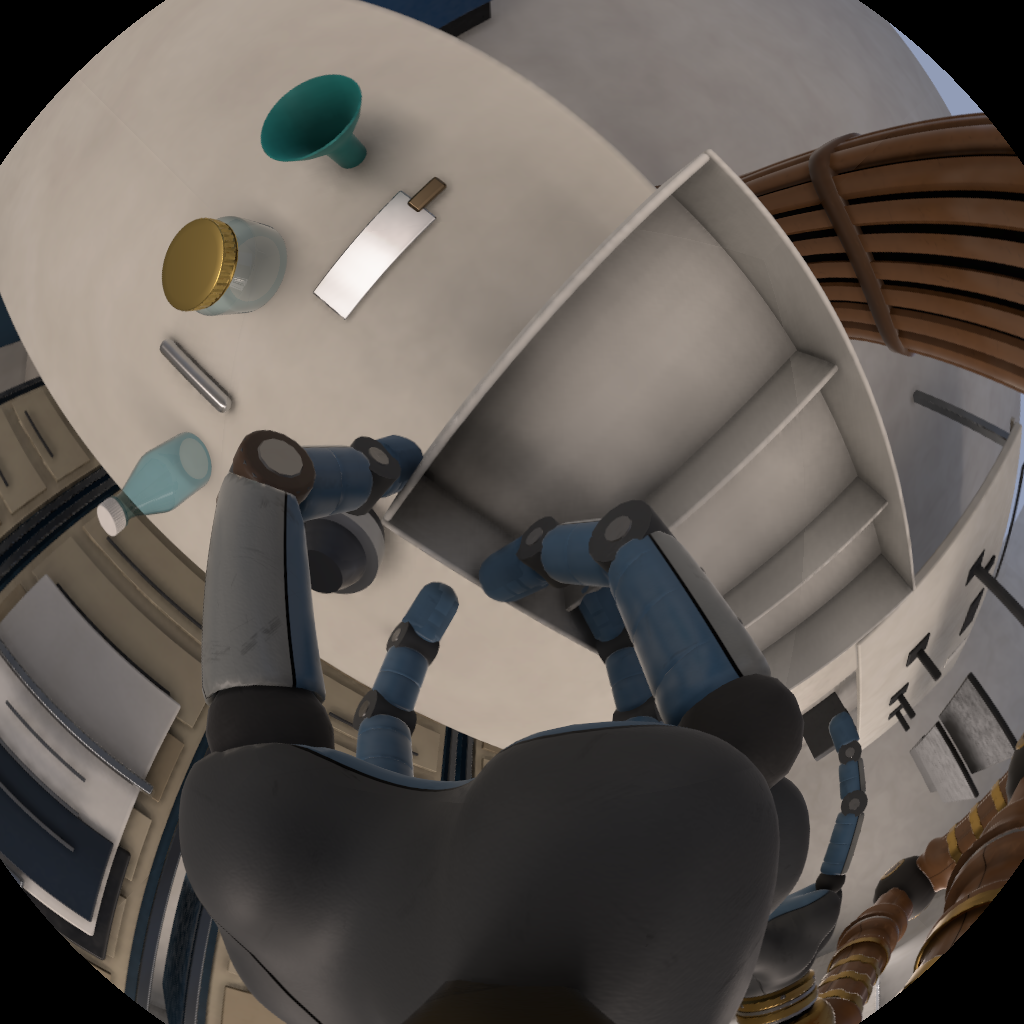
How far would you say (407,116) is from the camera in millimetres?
182

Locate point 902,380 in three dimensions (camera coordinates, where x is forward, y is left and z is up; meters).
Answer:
(1.122, -2.117, 0.713)

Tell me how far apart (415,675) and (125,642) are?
126.2cm

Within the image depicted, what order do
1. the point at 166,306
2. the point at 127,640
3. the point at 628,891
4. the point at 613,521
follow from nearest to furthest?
the point at 628,891, the point at 613,521, the point at 166,306, the point at 127,640

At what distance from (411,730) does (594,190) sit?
39.4 centimetres

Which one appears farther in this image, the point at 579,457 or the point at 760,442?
the point at 579,457

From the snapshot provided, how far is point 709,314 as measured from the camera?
13.0 cm

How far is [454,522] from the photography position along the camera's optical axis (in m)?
0.171

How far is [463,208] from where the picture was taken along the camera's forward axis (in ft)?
0.771

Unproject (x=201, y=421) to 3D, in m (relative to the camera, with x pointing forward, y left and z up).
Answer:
(0.309, 0.350, 0.102)

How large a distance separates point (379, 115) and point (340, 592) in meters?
0.481

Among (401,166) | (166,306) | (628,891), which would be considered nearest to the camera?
(628,891)

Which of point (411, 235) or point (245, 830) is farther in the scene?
point (411, 235)

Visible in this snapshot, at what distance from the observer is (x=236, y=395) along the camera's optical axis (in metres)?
0.300

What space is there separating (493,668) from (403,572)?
0.658 feet

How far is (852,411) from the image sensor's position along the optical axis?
0.390 ft

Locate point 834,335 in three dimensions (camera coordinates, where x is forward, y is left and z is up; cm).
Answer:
(9.2, -12.2, 6.7)

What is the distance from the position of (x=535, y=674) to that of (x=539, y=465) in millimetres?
419

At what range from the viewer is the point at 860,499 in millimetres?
153

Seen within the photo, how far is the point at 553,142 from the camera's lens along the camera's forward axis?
20.3cm

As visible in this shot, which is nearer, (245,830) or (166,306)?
(245,830)

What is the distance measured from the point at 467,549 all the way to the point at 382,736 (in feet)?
0.290

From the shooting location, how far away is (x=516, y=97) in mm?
177
